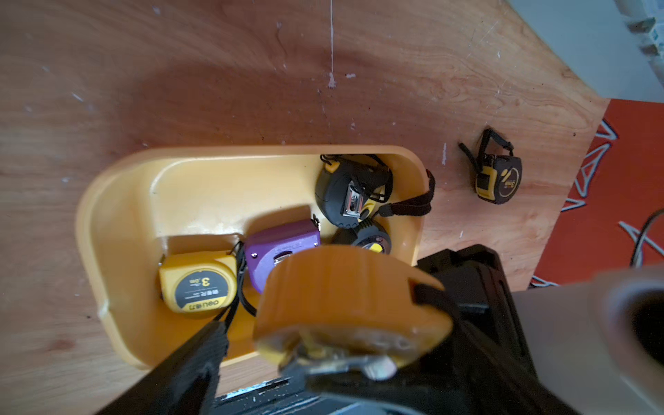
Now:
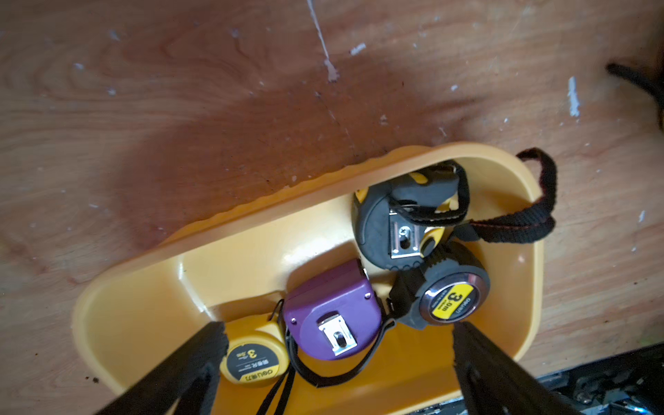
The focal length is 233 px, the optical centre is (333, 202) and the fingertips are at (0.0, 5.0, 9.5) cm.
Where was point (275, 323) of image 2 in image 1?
[234, 258]
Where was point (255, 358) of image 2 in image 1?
[206, 286]
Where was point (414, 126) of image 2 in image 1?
[368, 137]
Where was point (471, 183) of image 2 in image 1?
[394, 182]
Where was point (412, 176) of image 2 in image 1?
[366, 165]
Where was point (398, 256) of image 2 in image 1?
[347, 215]
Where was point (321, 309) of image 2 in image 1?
[281, 248]
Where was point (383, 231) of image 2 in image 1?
[342, 195]
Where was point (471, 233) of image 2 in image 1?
[388, 212]
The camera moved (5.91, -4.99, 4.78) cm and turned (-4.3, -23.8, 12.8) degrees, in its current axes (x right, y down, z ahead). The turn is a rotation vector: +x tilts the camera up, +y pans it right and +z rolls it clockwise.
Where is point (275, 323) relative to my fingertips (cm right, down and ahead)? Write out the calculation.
In image 1: (234, 258)
Lens distortion: small
With the camera's turn undone = (234, 258) rotated by (4.3, 23.8, -12.8) degrees = (348, 245)
Parallax in y = 245 - 323 = -78 px
Pixels from centre = 245 - 202 = 43 px
Depth = (focal length * move down - pixels from centre * move ahead) / parallax = (233 * (-4.99) - 43 * 4.78) / (-78) = (-1162.67 - 205.54) / (-78) = -1368.21 / (-78) = 17.5 cm
Right of the camera ~ -4.4 cm
Down from the camera ~ 8.6 cm
Offset = (right, down, depth) - fingertips = (-4.4, 8.6, 17.5) - (0.0, 5.0, 9.5) = (-4.4, 3.6, 8.0) cm
Would the fingertips close on that exact spot? no
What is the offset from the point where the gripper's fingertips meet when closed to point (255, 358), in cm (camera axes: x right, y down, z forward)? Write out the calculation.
In image 1: (206, 286)
Lens distortion: small
With the camera's turn undone = (206, 286) rotated by (4.3, 23.8, -12.8) degrees = (331, 272)
Parallax in y = 272 - 358 = -86 px
Pixels from centre = 272 - 202 = 70 px
Depth = (focal length * move down - pixels from centre * move ahead) / parallax = (233 * (-4.99) - 70 * 4.78) / (-86) = (-1162.67 - 334.6) / (-86) = -1497.27 / (-86) = 17.4 cm
Right of the camera ~ -5.9 cm
Down from the camera ~ 10.9 cm
Offset = (right, down, depth) - fingertips = (-5.9, 10.9, 17.4) - (0.0, 5.0, 9.5) = (-5.9, 5.9, 7.9) cm
Would the fingertips close on that exact spot? no
